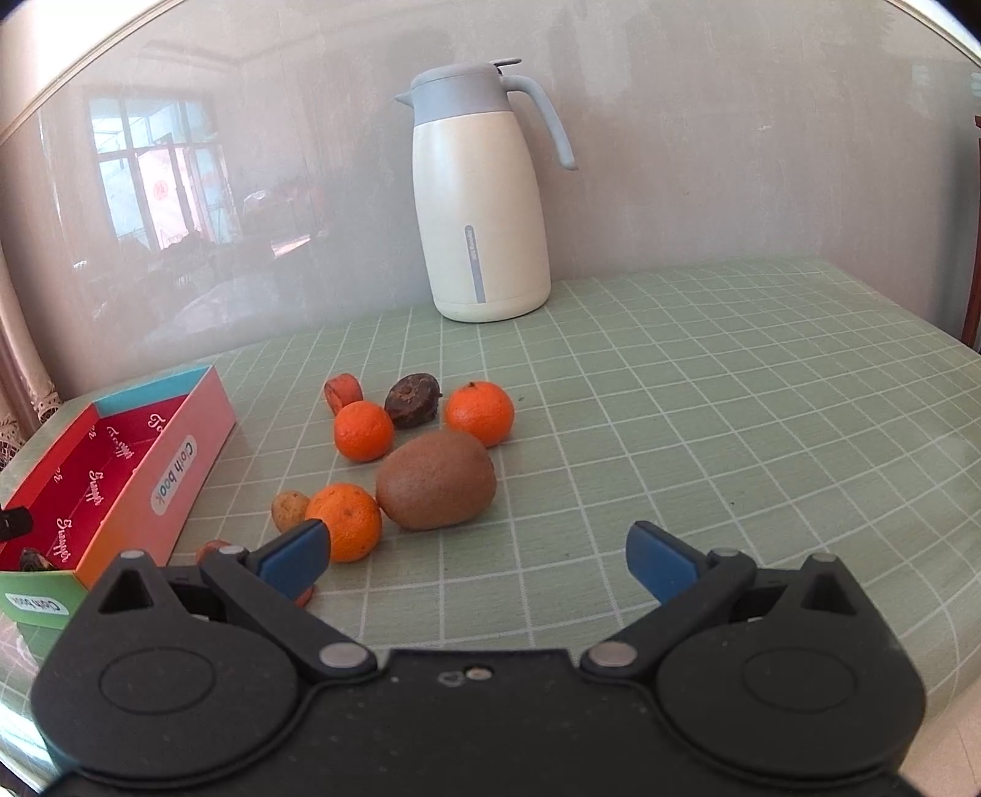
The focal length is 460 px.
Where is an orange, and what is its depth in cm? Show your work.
Pixel: (478, 408)
Opposite edges: (452, 395), (511, 426)
Size in pixels = √((511 − 452)² + (426 − 395)²) = 67 px
Actual size ≈ 3.9 cm
Depth = focal length × actual size ÷ size in pixels = 460 × 3.9 ÷ 67 = 26.8 cm
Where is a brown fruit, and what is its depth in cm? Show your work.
Pixel: (434, 482)
Opposite edges: (376, 497), (492, 464)
Size in pixels = √((492 − 376)² + (497 − 464)²) = 121 px
Actual size ≈ 5.8 cm
Depth = focal length × actual size ÷ size in pixels = 460 × 5.8 ÷ 121 = 22.0 cm
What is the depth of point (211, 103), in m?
0.392
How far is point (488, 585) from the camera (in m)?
0.194
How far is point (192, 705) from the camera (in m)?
0.040
